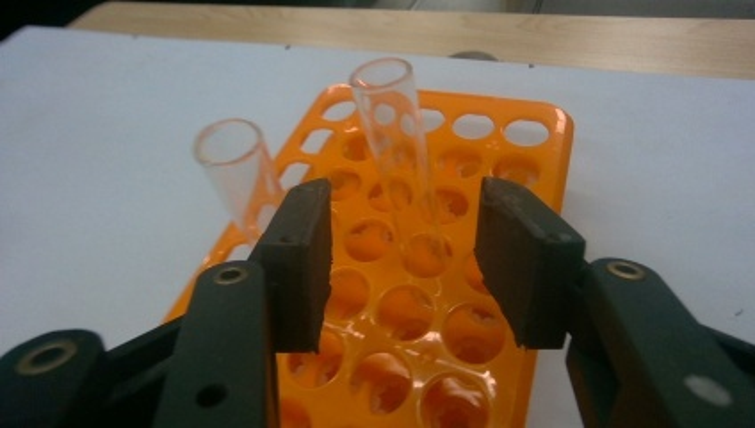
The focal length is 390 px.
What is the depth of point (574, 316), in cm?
7.4
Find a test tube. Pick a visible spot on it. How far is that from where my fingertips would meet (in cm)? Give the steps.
Where the fingertips would meet: at (407, 236), depth ≈ 11.2 cm
Test tube: at (216, 147), depth ≈ 9.0 cm
Ahead = object depth − fingertip depth = 9.0 − 11.2 = -2.2 cm
Right of the fingertips ≈ -4.6 cm
Down from the fingertips ≈ -2.2 cm
Distance = √(ahead² + right² + down²) = √((-2.2)² + (-4.6)² + (-2.2)²) = 5.6 cm
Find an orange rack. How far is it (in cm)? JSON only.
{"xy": [421, 364], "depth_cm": 11.6}
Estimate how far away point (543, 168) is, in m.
0.15
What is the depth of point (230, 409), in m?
0.05
